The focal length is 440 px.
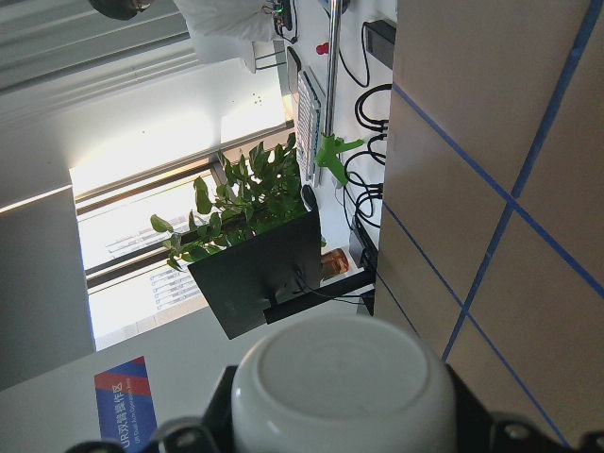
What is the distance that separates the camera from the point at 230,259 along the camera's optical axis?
973 mm

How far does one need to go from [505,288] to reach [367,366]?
47.6 centimetres

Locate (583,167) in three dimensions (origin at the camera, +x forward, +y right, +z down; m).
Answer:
(0.353, 0.226, -0.048)

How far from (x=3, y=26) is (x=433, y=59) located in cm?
325.5

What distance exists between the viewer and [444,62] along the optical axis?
1.545 ft

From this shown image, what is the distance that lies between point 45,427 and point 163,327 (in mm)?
791

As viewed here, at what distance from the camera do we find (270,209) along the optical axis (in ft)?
10.01

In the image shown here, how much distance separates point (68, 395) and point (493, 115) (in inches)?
108.36

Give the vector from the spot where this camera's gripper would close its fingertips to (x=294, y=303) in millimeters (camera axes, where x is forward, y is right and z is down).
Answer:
(991, -36, 144)

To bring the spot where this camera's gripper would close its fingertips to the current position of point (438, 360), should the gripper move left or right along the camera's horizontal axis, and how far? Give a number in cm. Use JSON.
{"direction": "right", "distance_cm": 2.3}

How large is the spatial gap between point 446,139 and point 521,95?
0.14m

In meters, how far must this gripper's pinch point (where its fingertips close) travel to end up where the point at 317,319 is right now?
0.05

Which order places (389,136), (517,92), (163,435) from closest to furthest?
1. (163,435)
2. (517,92)
3. (389,136)

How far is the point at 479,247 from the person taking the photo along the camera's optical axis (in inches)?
21.35

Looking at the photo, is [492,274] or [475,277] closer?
[492,274]

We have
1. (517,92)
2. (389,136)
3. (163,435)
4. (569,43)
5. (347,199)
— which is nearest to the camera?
(163,435)

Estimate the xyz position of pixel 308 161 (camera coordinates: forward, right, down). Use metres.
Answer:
(1.344, 0.013, -0.198)

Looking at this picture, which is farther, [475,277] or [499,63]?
[475,277]

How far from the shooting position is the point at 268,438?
0.10 metres

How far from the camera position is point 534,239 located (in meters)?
0.44

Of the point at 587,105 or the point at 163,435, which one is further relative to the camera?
the point at 587,105

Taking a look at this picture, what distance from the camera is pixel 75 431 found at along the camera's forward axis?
233.4cm

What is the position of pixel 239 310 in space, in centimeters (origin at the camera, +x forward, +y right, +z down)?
(117.6, -17.3, 22.6)

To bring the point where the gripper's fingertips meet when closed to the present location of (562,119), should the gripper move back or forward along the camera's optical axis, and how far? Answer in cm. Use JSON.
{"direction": "forward", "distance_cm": 19.5}

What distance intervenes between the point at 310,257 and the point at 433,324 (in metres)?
0.42

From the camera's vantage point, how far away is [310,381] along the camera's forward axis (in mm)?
103

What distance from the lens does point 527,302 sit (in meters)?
0.49
